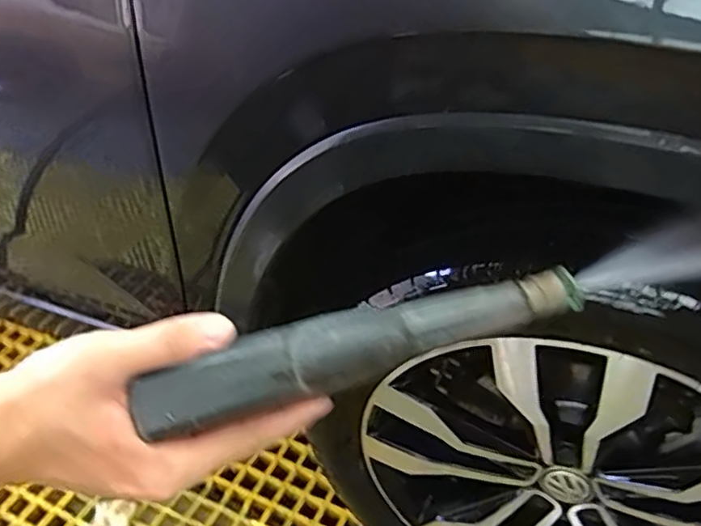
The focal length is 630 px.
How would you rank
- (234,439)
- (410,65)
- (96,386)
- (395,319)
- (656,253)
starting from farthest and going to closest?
1. (410,65)
2. (656,253)
3. (395,319)
4. (234,439)
5. (96,386)

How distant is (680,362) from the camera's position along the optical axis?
1.792ft

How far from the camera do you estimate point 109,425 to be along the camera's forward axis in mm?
296

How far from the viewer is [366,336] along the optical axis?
0.339 m

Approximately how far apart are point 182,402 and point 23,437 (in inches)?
2.78

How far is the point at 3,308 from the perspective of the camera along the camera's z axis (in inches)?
38.57

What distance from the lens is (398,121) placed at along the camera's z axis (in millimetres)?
493

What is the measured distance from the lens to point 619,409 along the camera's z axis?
600 mm

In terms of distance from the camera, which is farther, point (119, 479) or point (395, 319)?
point (395, 319)

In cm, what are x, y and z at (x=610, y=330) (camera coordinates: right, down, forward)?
(23.5, 6.1, 55.1)

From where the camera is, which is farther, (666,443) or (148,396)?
(666,443)

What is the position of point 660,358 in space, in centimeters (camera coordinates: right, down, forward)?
(28.0, 8.6, 54.8)

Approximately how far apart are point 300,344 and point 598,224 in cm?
37.7

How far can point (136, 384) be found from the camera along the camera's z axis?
11.83 inches

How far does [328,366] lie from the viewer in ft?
1.064

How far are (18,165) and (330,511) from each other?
102.7 centimetres

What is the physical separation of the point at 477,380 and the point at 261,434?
1.859 feet

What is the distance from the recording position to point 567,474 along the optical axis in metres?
0.732

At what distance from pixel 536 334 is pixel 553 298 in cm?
18.6

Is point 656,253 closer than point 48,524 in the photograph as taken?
Yes

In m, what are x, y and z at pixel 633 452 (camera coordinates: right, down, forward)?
(0.341, 0.228, 0.734)

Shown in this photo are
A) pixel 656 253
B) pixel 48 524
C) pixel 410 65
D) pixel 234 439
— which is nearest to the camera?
pixel 234 439

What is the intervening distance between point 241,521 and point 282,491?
8.3 cm
